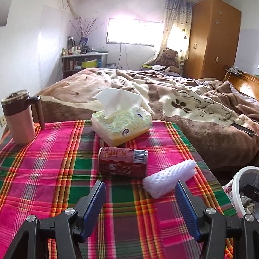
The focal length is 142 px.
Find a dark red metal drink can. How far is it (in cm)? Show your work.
Position in the image: (123, 161)
Opposite edges: (97, 159), (146, 164)
Apparent size = √((146 - 97)² + (164 - 159)²) = 49 px
Physical size ≈ 8.3 cm
Depth = focal length × physical size / apparent size = 142 × 8.3 / 49 = 24.1 cm
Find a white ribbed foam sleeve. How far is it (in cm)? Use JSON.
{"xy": [169, 176], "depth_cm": 23.4}
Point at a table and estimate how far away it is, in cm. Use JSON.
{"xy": [27, 192], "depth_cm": 18.9}
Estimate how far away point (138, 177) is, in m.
0.242
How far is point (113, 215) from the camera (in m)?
0.196
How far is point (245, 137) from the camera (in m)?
0.597
